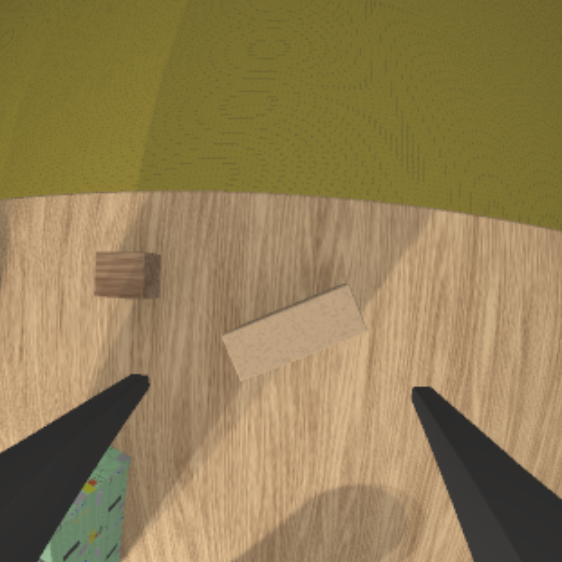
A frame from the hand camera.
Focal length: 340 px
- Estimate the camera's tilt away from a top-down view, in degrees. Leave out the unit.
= 5
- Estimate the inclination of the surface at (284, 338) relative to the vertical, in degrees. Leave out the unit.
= 90
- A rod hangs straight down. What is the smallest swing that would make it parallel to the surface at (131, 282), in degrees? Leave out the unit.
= 89
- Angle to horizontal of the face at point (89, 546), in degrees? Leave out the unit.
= 90
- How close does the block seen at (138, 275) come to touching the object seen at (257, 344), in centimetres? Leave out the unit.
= 6.9
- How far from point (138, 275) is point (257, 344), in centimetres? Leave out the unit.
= 10.4
